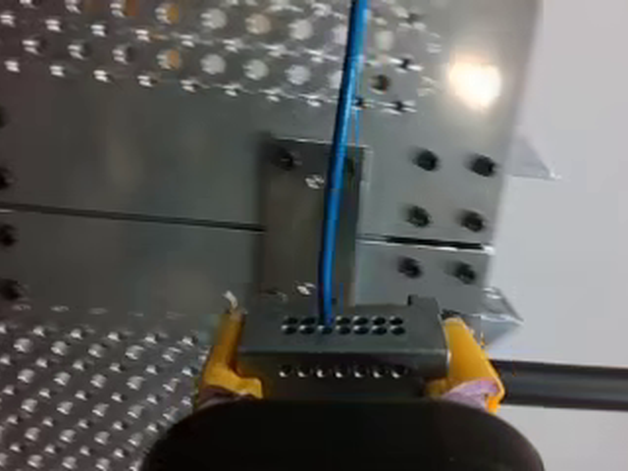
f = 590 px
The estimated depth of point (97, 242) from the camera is 31.3 cm.
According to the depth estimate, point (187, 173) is 30.2 cm from the camera.
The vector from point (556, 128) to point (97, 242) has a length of 25.8 cm.
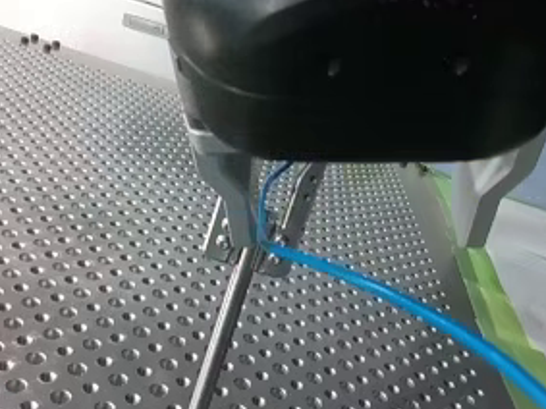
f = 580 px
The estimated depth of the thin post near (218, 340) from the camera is 22.5 cm.
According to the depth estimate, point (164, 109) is 71.3 cm from the camera.
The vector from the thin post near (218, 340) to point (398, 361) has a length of 18.4 cm.
